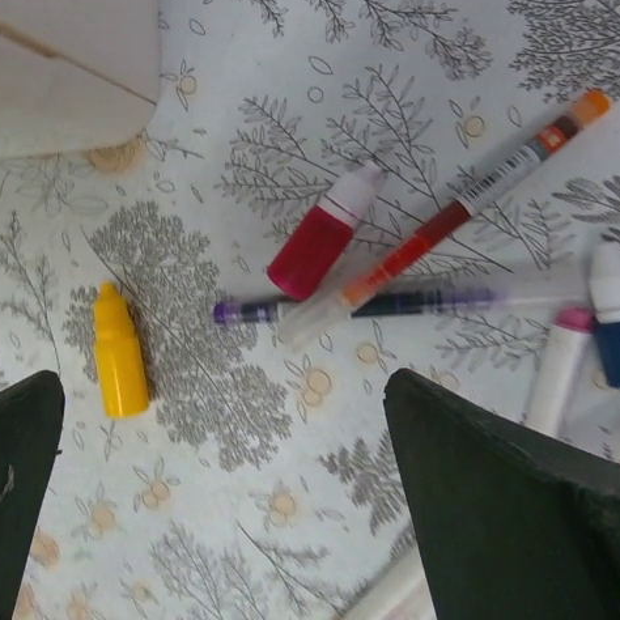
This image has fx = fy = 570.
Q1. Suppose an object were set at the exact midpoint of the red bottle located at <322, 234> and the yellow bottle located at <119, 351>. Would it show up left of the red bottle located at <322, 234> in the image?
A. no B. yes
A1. B

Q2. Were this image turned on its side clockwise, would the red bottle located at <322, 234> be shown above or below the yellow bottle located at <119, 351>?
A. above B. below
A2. B

